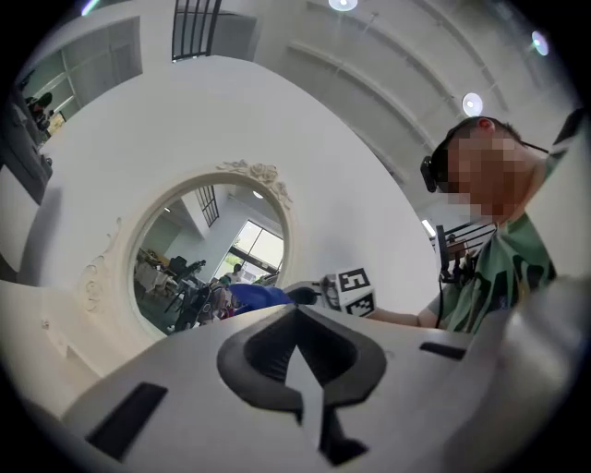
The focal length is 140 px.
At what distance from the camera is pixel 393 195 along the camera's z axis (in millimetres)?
980

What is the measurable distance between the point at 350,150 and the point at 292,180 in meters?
0.717

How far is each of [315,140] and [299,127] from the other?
0.148m

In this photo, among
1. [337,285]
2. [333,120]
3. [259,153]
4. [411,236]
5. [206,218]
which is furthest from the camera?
[333,120]

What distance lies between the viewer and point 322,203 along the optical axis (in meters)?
0.585

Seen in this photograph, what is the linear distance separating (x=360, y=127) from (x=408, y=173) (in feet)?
7.740

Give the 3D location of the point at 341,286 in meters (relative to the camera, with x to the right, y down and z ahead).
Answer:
(0.089, 0.097, 0.252)

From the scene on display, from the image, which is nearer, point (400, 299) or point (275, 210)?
point (275, 210)

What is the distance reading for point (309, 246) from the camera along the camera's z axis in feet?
1.601

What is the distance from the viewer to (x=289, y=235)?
0.457 metres

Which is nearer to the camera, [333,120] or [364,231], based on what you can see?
[364,231]

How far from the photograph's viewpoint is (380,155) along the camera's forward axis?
3932 mm

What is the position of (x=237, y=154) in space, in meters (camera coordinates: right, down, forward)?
(-0.235, -0.337, 0.502)

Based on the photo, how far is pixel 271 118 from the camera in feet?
2.284

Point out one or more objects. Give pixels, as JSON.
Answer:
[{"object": "mirror", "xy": [213, 250]}]

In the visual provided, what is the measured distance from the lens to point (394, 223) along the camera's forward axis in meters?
0.820

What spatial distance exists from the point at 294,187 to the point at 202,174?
345 mm

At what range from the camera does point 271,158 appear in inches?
22.25
